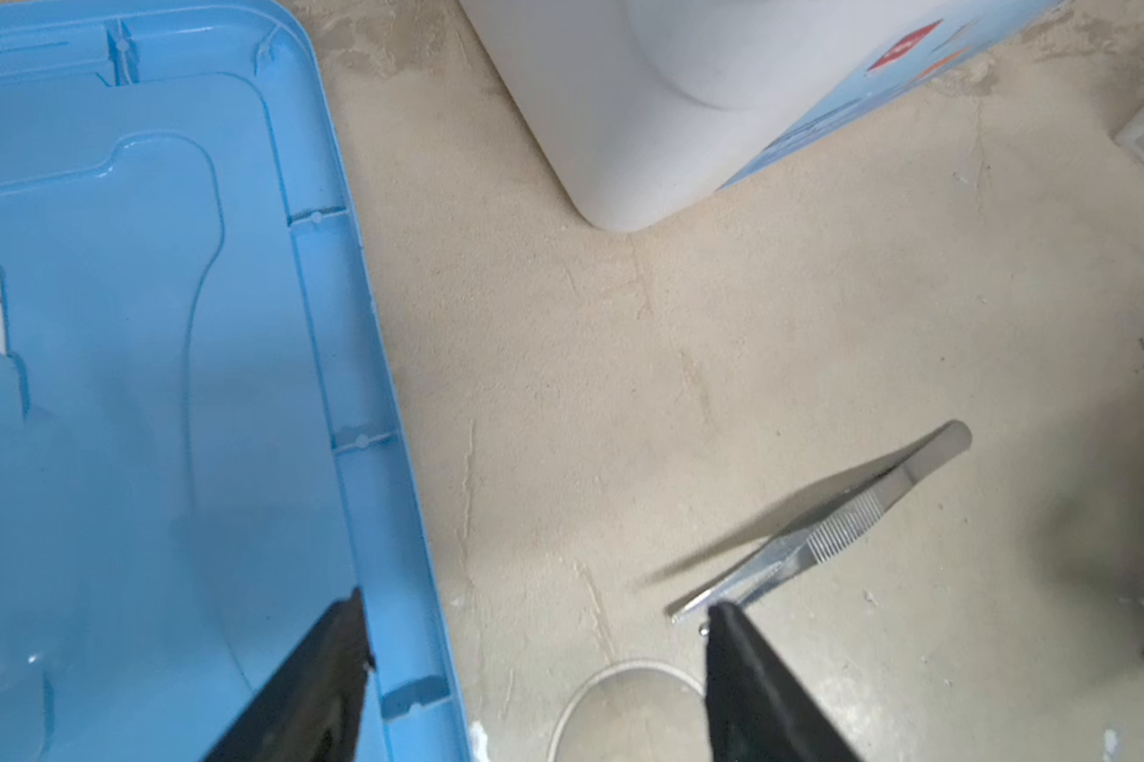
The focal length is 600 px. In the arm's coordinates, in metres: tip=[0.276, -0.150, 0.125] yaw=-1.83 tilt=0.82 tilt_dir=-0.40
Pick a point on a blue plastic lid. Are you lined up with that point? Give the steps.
Blue plastic lid: at (57, 460)
Spot straight below the gripper: (481, 582)
Offset right in the image: about -0.130 m
Offset up in the image: about 0.035 m
Image right, in the arm's axes = (cos(yaw), sin(yaw)) = (cos(-1.83), sin(-1.83)) = (-0.256, -0.967)
Image up, in the arm's axes = (-sin(yaw), cos(yaw)) = (0.967, -0.256)
Move = offset right * image right + offset up * image up = -0.130 * (-0.256, -0.967) + 0.035 * (0.967, -0.256) = (0.067, 0.117) m
Goal = tip + move = (0.276, -0.150) + (0.067, 0.117) = (0.343, -0.033) m
Distance to move = sqrt(0.067^2 + 0.117^2) = 0.135 m
Lined up (within 0.02 m)? 0.135 >= 0.02, so no
